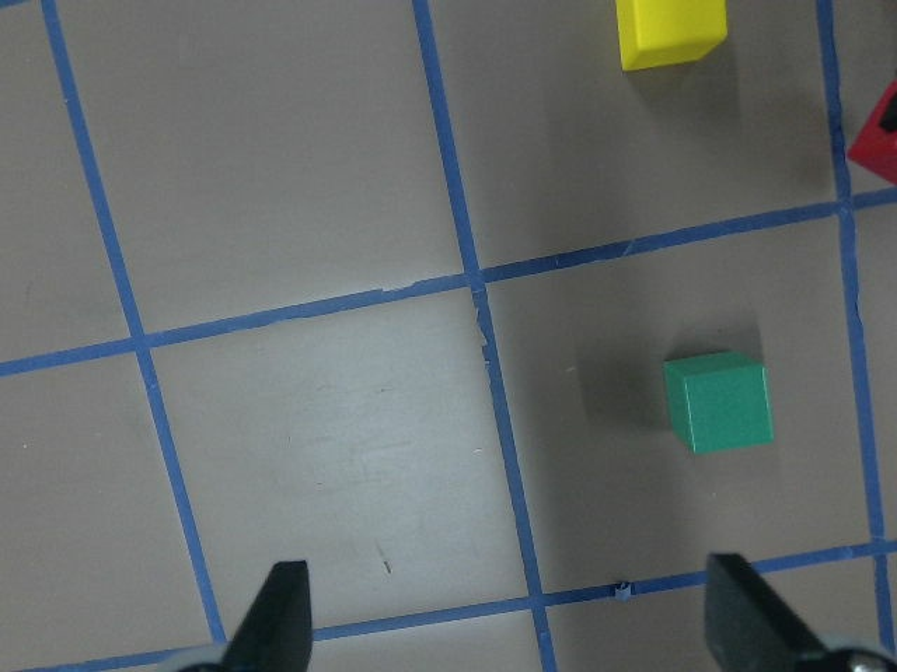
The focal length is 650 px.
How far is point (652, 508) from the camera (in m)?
0.45
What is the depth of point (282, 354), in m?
0.45
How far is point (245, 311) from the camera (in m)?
0.45
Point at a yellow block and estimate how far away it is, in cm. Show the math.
Location: (662, 31)
Opposite edges: (620, 35), (726, 35)
Size in the image = 726 − 620 = 106 px
True size ≈ 5.9 cm
Distance from the camera = focal length × true size / size in the image = 650 × 5.9 / 106 = 36.2 cm
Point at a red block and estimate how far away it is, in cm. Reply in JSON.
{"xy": [873, 150], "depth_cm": 35.6}
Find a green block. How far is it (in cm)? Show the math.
Location: (718, 395)
Opposite edges: (668, 409), (767, 394)
Size in the image = √((767 − 668)² + (409 − 394)²) = 100 px
True size ≈ 6.0 cm
Distance from the camera = focal length × true size / size in the image = 650 × 6.0 / 100 = 39.0 cm
